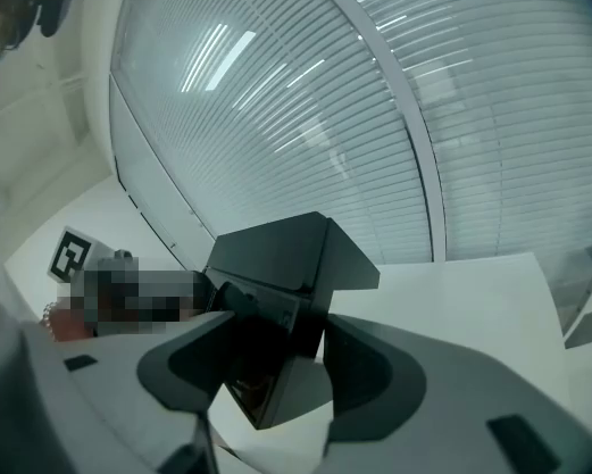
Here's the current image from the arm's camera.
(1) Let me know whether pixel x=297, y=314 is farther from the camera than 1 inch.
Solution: Yes.
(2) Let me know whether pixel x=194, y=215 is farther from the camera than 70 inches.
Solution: No.
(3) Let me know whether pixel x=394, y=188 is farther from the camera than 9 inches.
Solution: Yes.
